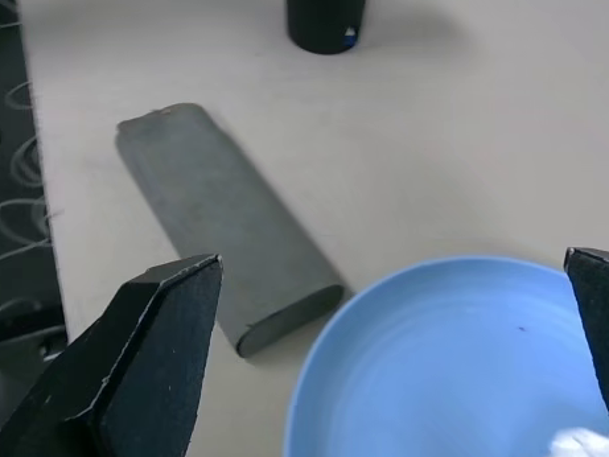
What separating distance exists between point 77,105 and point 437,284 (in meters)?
0.257

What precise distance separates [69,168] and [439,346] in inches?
9.09

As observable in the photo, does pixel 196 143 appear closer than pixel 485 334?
No

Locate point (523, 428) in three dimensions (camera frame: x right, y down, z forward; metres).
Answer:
(0.094, 0.086, 0.219)

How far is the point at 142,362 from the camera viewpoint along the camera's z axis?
6.9cm

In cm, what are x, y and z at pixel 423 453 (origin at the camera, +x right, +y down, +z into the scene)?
(4.9, 9.2, 21.1)

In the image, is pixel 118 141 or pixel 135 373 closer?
pixel 135 373

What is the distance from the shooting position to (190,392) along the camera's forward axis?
0.088m

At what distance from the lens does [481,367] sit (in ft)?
0.765

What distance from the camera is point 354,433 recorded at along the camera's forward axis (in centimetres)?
21.1

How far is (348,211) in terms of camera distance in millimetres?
295

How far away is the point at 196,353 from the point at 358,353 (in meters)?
0.145

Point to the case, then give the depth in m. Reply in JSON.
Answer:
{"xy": [223, 223], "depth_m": 0.259}

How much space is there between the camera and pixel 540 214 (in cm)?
29.8

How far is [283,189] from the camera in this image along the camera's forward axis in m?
0.304

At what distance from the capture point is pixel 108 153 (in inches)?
12.53

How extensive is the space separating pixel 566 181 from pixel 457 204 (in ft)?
0.255

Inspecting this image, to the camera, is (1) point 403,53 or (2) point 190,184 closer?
(2) point 190,184
